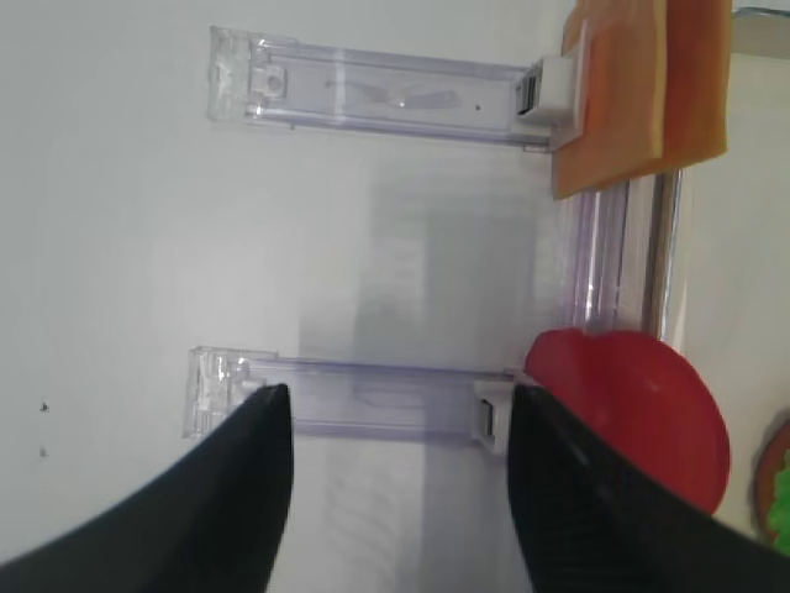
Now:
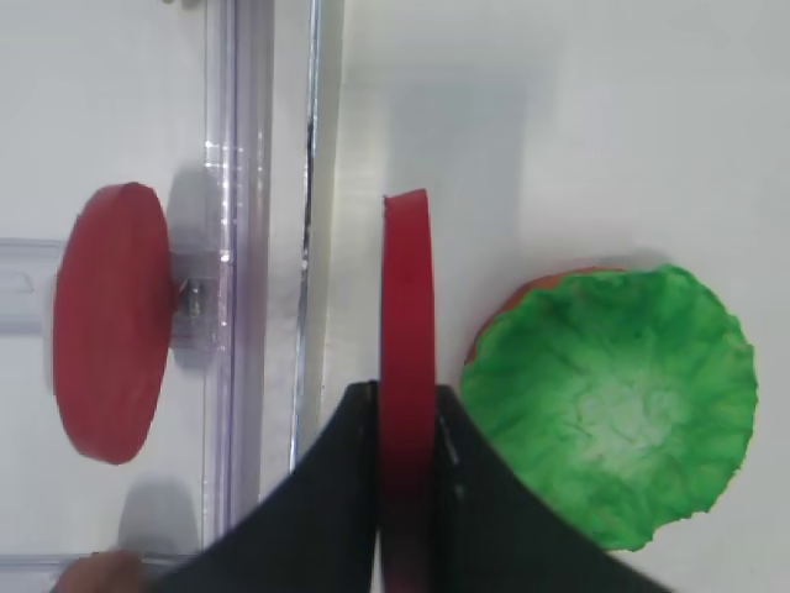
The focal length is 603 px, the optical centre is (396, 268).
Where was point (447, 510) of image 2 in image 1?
on the gripper
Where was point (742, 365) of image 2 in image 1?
out of view
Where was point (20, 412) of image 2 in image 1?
[401, 505]
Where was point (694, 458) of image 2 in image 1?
out of view
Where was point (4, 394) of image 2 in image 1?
[390, 490]
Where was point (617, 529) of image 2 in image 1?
out of view
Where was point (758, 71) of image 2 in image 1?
out of view
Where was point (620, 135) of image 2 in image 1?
out of view
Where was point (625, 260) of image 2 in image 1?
out of view
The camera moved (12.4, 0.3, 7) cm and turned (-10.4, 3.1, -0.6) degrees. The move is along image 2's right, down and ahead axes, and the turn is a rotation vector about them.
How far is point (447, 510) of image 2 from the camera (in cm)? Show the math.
Same point in image 1: it moves with the camera, so can't triangulate
Estimated depth ≈ 7.7 cm
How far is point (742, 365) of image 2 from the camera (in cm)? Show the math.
Same point in image 1: out of view, so can't triangulate
Estimated depth ≈ 23.0 cm
